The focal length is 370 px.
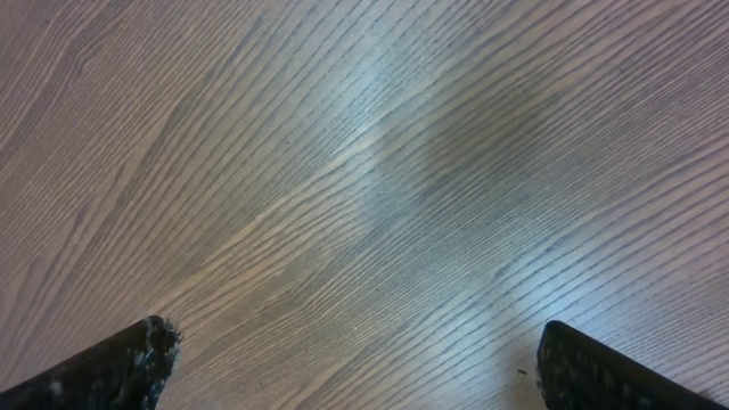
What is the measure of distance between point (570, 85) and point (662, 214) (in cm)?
12.4

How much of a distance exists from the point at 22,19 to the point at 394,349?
1.476 ft

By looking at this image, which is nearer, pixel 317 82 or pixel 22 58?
pixel 317 82

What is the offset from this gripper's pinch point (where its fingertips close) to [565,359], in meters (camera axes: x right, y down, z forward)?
(0.047, 0.001, -0.011)

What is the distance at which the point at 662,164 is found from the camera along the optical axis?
271 millimetres

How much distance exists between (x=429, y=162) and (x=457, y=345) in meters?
0.174

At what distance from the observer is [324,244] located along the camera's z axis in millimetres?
336

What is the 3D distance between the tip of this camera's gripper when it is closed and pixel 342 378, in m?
0.316

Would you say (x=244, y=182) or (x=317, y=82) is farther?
(x=244, y=182)

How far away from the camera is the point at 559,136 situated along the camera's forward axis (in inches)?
10.93

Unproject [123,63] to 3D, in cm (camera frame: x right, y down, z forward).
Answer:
(-20.8, -12.3, 32.0)

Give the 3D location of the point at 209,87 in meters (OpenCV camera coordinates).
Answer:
(-0.130, -0.099, 0.313)

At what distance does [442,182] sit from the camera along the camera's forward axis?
0.302 metres

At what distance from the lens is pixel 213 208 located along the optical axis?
1.132ft

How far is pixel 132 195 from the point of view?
1.168 ft

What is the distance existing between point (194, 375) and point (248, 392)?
0.215 feet

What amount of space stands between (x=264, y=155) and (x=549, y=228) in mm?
246

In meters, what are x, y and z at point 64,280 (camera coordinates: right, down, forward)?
(-0.326, 0.085, 0.402)

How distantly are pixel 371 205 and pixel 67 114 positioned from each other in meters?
0.298

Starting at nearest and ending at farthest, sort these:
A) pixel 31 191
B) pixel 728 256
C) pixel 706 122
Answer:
pixel 706 122
pixel 728 256
pixel 31 191

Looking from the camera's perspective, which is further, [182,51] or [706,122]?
[182,51]

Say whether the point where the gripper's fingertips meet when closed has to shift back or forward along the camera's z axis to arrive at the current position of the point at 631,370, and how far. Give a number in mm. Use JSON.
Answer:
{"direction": "back", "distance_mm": 27}

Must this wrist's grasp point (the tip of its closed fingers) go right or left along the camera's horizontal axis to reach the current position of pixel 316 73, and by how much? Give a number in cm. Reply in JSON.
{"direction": "left", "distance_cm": 3.6}

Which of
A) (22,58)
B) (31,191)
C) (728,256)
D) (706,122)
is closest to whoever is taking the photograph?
(706,122)

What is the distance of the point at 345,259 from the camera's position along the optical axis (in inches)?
13.24

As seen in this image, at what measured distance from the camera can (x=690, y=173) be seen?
27.0 cm

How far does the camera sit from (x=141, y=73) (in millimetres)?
320
